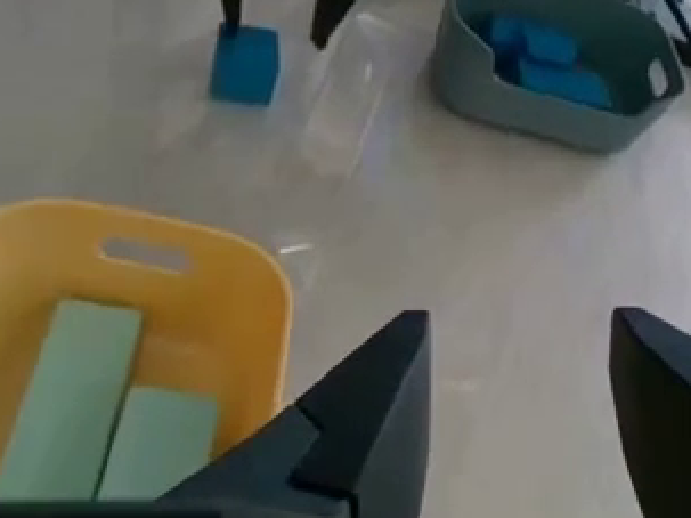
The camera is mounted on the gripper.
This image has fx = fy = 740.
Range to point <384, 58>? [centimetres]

About 47.0 cm from the camera.

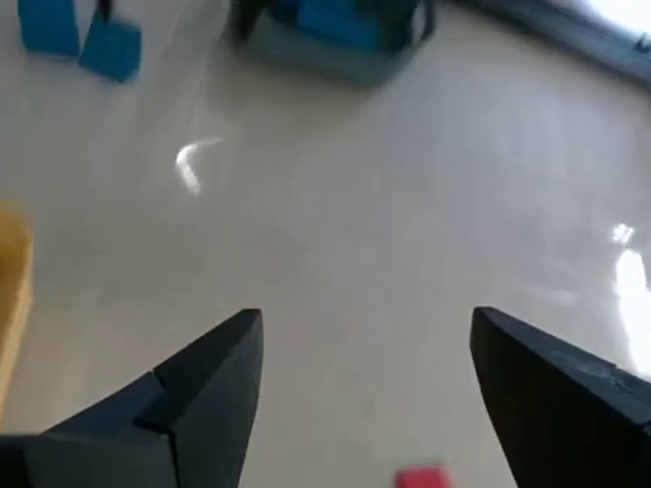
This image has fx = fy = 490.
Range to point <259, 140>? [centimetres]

About 34.1 cm from the camera.

